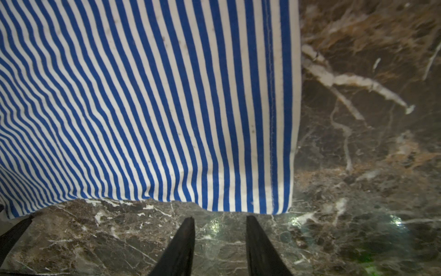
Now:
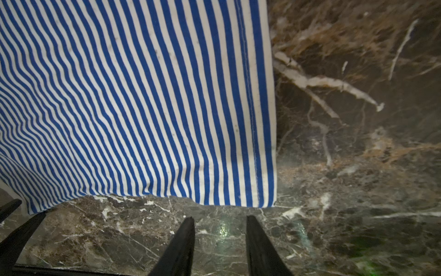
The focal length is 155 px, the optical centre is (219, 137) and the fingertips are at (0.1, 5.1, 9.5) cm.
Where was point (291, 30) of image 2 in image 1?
[321, 20]
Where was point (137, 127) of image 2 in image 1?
[137, 125]
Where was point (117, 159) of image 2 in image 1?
[114, 160]
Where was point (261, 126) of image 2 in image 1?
[281, 127]
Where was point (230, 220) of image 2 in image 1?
[238, 226]
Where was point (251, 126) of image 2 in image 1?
[270, 127]
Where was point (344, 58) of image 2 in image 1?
[377, 54]
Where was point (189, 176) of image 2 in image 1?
[196, 179]
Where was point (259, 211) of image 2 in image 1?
[270, 217]
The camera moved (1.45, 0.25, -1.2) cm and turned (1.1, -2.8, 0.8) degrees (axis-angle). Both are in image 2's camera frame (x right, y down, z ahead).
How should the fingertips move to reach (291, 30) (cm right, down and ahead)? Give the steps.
Match in image 1: (321, 20)
Lens distortion: small
With the camera's turn undone = (321, 20) rotated by (-1.1, 2.8, -0.8) degrees = (329, 19)
Parallax in x = 329 − 291 = 38 px
Pixels from centre = 329 − 219 = 110 px
Depth = (focal length × move right − pixels from centre × move ahead) ÷ parallax = (155 × 1.45 − 110 × (-1.2)) ÷ 38 = (224.75 − (-132)) ÷ 38 = 356.75 ÷ 38 = 9.4 cm
Right of the camera ≈ 4.3 cm
Down from the camera ≈ -6.0 cm
Offset = (right, down, depth) − fingertips = (4.3, -6.0, 9.4) − (0.1, 5.1, 9.5) = (4.2, -11.1, -0.1) cm
Between the fingers? no
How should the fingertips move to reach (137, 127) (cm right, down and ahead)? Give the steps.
Match in image 1: (137, 125)
Lens distortion: small
With the camera's turn undone = (137, 125) rotated by (-1.1, 2.8, -0.8) degrees = (146, 129)
Parallax in x = 146 − 137 = 9 px, too small to triangulate
Depth ≈ 13.9 cm
Right of the camera = (x − centre x) × depth ÷ focal length = (137 − 219) × 13.9 ÷ 155 = -7.4 cm
Down from the camera = (y − centre y) × depth ÷ focal length = (127 − 137) × 13.9 ÷ 155 = -0.9 cm
Offset = (right, down, depth) − fingertips = (-7.4, -0.9, 13.9) − (0.1, 5.1, 9.5) = (-7.5, -6.0, 4.4) cm
Between the fingers? no
